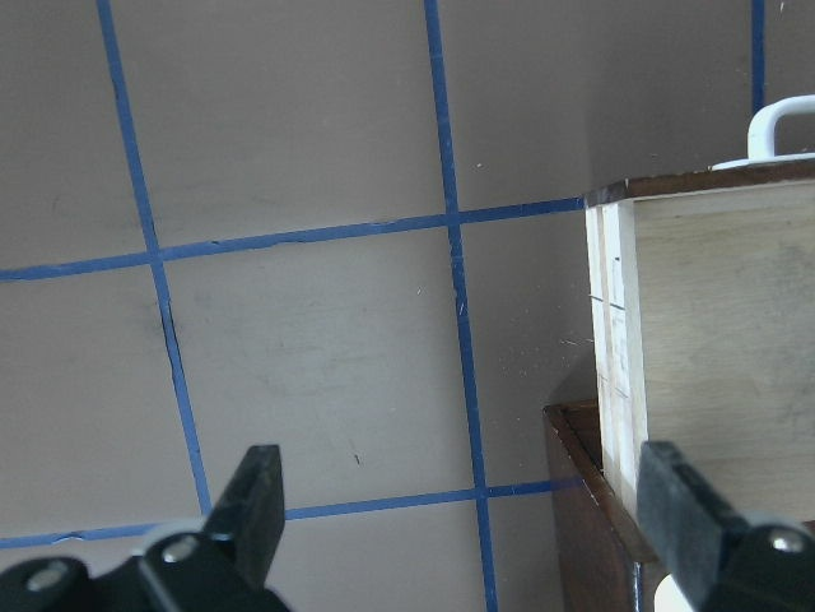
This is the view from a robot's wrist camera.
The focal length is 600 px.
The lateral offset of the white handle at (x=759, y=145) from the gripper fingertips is 16.6 cm to the right.
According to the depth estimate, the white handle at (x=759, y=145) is 31.5 cm from the camera.
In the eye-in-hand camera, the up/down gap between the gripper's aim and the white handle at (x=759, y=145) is 8.8 cm up.
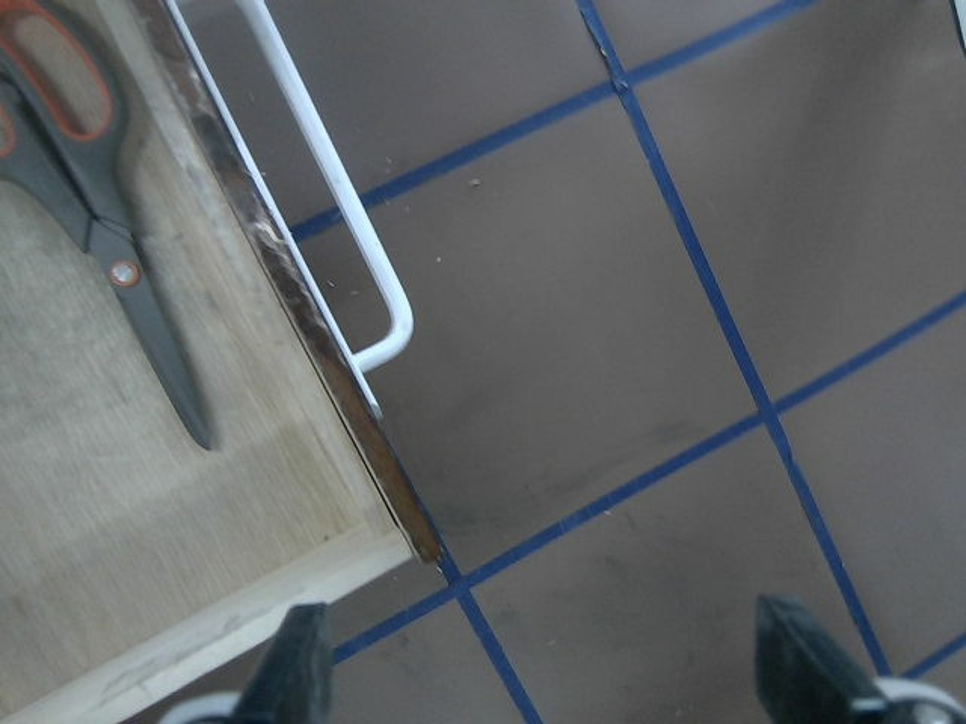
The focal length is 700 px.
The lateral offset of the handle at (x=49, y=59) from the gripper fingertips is 21.2 cm to the left.
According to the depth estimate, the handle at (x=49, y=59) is 31.6 cm from the camera.
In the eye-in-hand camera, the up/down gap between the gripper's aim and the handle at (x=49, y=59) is 17.9 cm up.
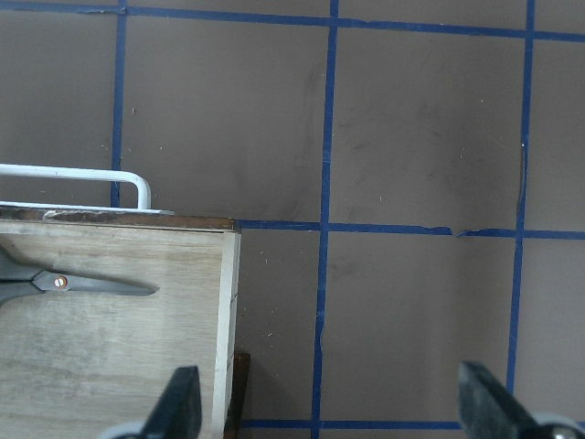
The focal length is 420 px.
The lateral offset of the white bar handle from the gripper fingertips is 24.6 cm to the left.
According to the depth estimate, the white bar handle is 34.2 cm from the camera.
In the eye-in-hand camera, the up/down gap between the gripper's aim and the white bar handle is 8.0 cm up.
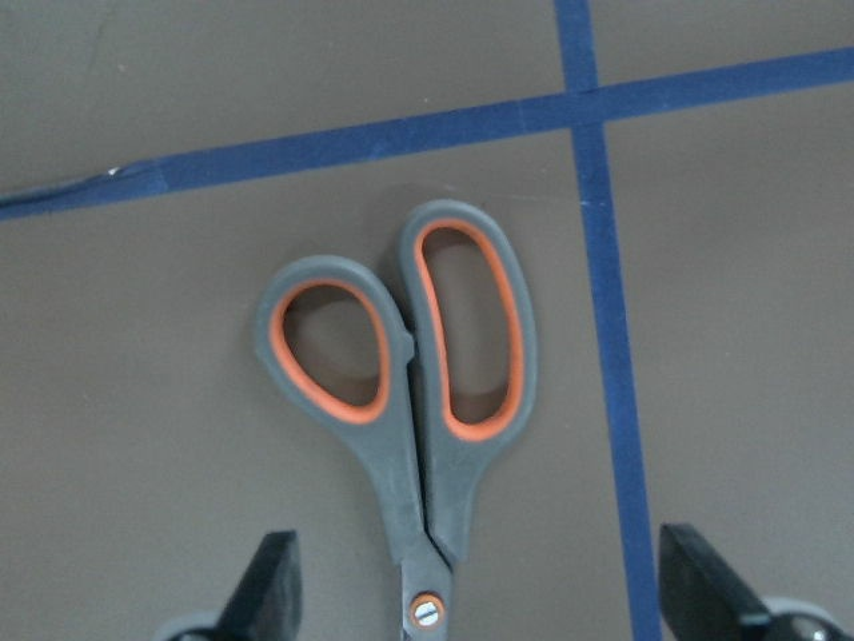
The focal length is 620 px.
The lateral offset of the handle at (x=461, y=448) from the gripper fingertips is 0.3 cm to the left.
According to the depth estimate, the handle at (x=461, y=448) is 18.2 cm from the camera.
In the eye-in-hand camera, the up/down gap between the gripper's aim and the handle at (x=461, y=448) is 1.9 cm up.
